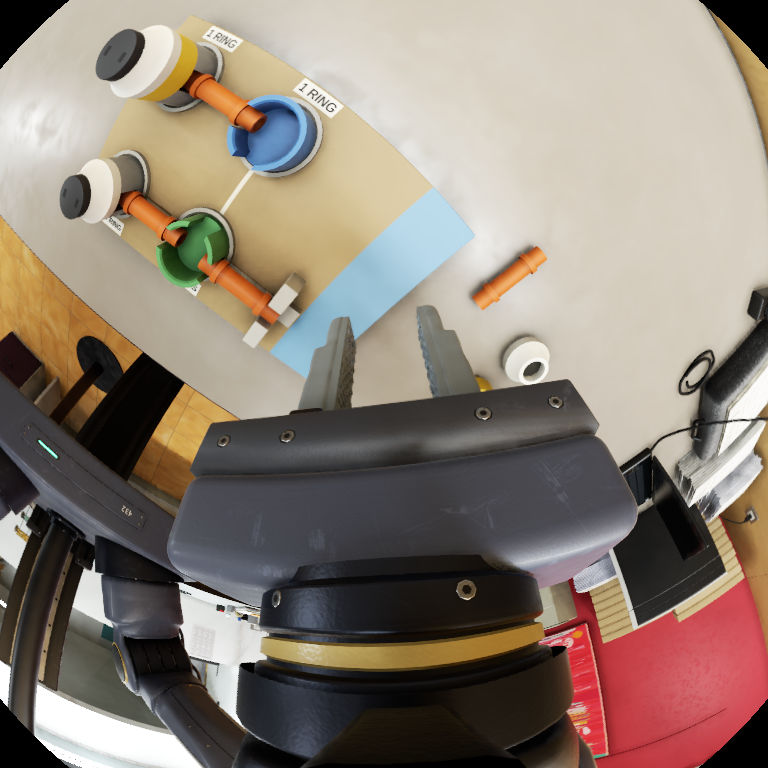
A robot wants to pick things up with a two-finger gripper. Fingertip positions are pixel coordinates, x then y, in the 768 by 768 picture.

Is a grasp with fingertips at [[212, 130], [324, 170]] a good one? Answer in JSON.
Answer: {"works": true}

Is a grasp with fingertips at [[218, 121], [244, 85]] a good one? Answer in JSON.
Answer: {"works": true}

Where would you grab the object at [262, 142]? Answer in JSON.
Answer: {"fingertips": [[215, 129], [252, 84]]}

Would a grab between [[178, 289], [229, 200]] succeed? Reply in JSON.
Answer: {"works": true}

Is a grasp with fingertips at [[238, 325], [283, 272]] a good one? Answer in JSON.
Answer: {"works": false, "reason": "off_balance"}

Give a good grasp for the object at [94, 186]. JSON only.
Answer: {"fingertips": [[146, 245], [181, 183]]}

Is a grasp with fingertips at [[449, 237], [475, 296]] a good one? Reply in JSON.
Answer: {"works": false, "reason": "finger_hits_object"}

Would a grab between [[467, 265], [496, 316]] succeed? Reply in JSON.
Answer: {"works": true}

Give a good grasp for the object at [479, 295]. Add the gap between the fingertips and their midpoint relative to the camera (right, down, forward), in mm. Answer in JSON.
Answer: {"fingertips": [[495, 259], [517, 289]], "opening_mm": 36, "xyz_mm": [106, -94, 231]}

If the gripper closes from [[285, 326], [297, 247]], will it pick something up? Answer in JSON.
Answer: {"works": false, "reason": "blocked"}

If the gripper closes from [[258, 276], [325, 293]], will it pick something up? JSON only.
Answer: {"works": true}

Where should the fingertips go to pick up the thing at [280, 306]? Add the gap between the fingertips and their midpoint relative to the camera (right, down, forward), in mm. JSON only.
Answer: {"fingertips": [[257, 275], [324, 300]], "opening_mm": 56, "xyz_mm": [-70, -72, 208]}

